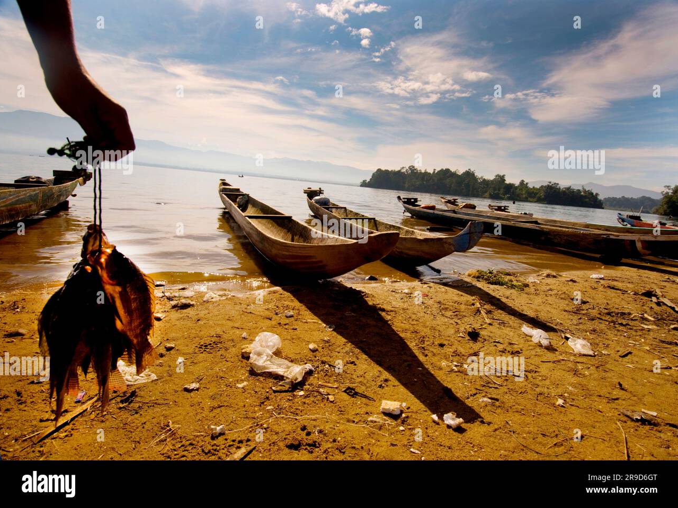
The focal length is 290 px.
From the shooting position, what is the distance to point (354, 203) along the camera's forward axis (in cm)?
3534

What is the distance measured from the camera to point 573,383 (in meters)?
3.37

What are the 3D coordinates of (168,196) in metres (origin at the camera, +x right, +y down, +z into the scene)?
(-14.74, -4.96, 25.38)

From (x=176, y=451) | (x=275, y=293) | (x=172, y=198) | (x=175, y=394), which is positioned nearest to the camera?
(x=176, y=451)

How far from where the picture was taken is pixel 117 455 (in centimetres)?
210

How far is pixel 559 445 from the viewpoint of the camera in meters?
2.47

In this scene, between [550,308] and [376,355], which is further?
[550,308]

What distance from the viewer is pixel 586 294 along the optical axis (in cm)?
663

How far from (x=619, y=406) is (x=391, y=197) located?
2237 inches

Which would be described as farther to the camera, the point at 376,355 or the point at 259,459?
the point at 376,355

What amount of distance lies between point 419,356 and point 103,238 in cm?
342

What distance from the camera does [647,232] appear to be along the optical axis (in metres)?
12.8

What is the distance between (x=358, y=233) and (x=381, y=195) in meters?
58.1

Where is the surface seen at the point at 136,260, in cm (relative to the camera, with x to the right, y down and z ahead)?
(-531, 17, 772)

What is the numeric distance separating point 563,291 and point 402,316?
182 inches

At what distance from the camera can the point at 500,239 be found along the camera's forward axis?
16259 mm

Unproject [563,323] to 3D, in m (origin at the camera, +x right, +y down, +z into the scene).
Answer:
(3.91, 1.21, 5.10)

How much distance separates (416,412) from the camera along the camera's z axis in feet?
8.97

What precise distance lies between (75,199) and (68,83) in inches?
961

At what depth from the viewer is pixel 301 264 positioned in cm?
587

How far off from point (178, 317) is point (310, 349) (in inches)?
81.2

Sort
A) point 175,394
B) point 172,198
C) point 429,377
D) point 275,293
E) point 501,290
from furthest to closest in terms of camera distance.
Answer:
point 172,198, point 501,290, point 275,293, point 429,377, point 175,394

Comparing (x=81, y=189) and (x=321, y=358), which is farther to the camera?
(x=81, y=189)
